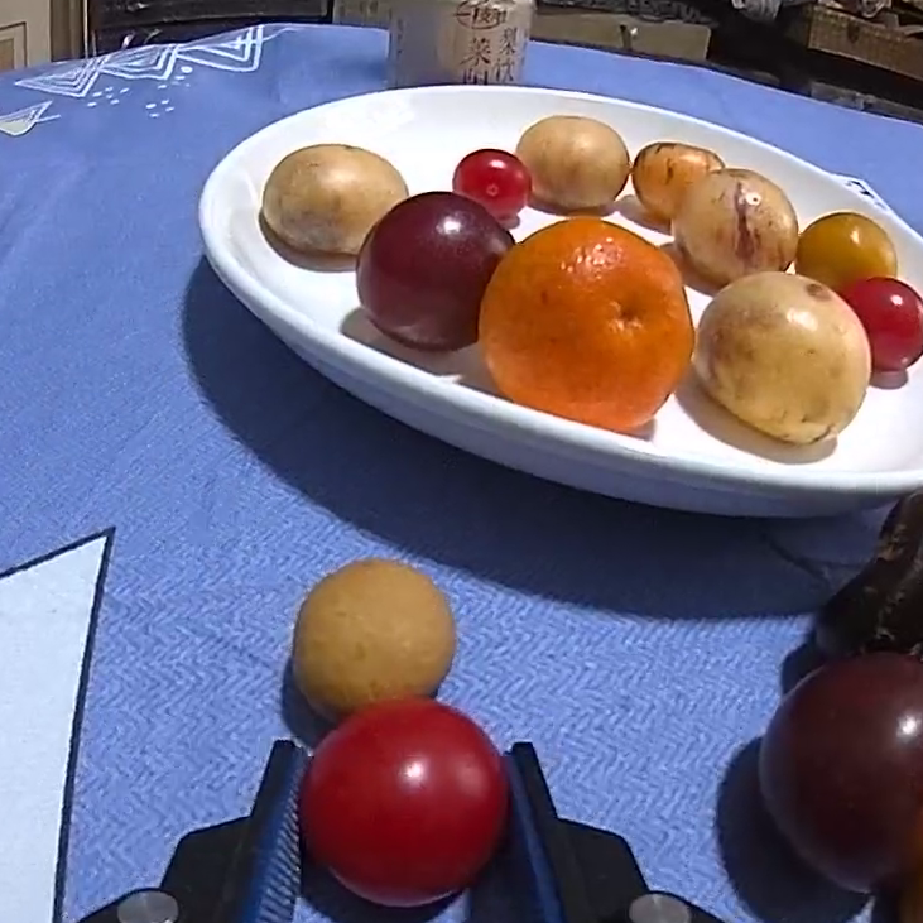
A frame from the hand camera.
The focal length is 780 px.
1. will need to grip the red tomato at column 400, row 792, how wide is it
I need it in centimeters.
2.9 cm
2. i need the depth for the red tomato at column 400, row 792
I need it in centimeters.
10.2 cm
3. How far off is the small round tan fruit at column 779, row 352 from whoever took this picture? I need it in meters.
0.155 m
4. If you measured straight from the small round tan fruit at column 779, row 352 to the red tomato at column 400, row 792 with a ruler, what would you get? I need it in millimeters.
129 mm
